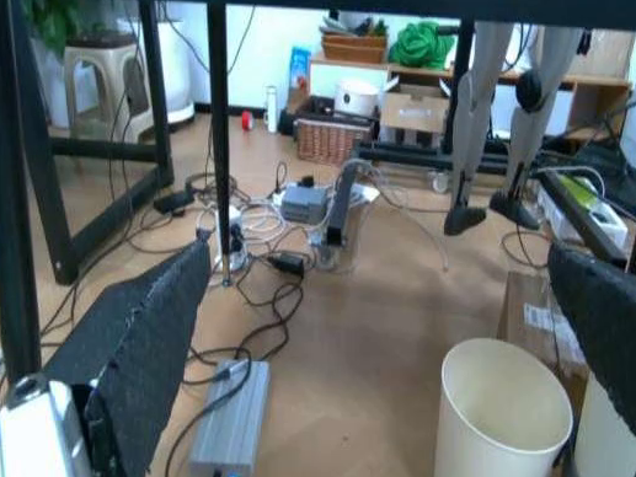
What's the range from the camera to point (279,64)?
2.77 metres.
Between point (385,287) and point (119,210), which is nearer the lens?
Point (385,287).
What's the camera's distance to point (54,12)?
2.37 metres.
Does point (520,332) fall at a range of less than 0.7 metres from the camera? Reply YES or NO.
NO.
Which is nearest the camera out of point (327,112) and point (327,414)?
Point (327,414).
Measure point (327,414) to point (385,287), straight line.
0.51 metres.
